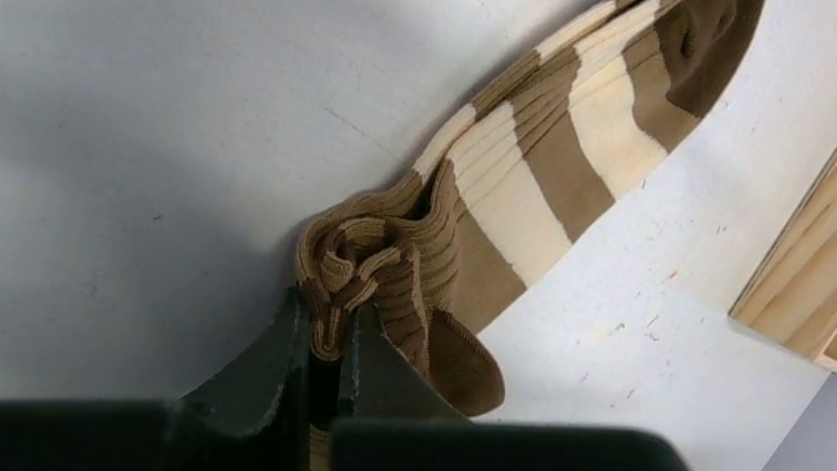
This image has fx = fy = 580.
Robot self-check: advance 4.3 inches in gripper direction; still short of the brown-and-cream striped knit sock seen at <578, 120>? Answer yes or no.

No.

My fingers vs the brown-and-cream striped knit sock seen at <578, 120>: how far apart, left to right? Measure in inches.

Right by 3.0 inches.

